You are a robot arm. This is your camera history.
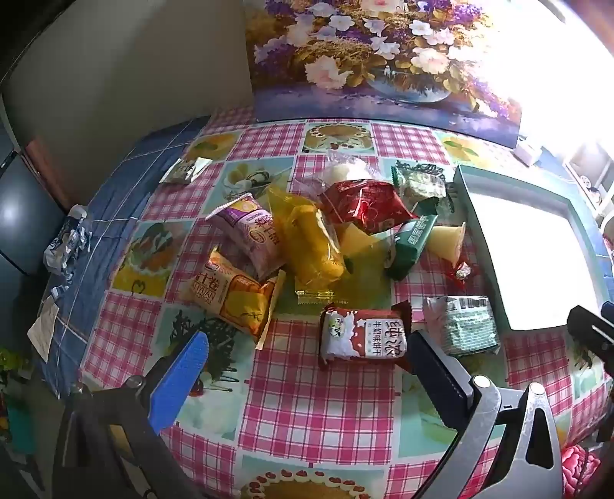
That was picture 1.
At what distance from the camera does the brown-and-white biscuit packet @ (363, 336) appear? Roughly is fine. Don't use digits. seven inches
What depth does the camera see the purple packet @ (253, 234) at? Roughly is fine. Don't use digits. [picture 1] nine inches
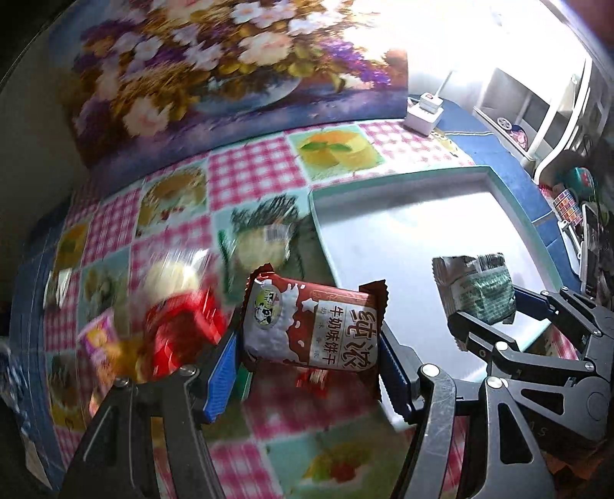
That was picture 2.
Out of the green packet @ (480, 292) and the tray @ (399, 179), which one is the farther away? the tray
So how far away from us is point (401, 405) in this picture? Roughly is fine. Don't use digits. three inches
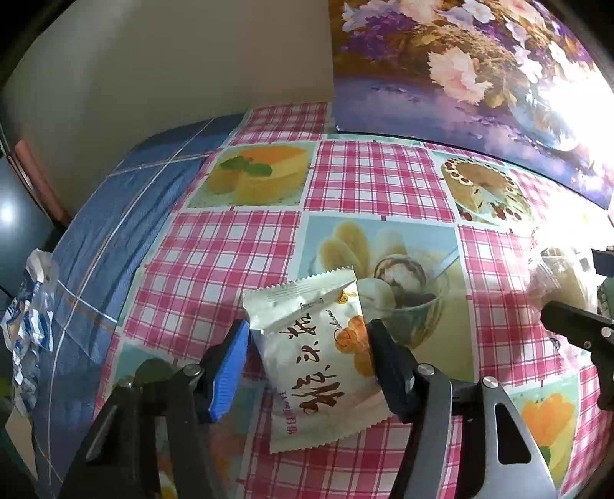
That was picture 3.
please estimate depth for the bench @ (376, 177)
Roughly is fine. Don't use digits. eight inches
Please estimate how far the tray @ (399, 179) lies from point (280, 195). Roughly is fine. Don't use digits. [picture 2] six inches
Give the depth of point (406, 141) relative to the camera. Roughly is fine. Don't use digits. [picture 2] twelve inches
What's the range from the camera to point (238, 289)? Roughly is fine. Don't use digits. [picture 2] nine inches
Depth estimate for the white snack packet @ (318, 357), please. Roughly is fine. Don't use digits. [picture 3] four inches
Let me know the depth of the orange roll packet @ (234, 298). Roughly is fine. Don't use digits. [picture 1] seven inches
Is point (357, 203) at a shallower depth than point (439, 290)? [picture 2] no
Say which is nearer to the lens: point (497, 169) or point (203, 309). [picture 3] point (203, 309)
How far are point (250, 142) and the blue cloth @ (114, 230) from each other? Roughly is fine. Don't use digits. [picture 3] eight inches
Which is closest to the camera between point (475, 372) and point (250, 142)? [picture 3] point (475, 372)
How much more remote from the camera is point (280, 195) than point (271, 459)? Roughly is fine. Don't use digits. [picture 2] five inches
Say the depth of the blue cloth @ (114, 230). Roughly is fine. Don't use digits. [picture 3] eight inches
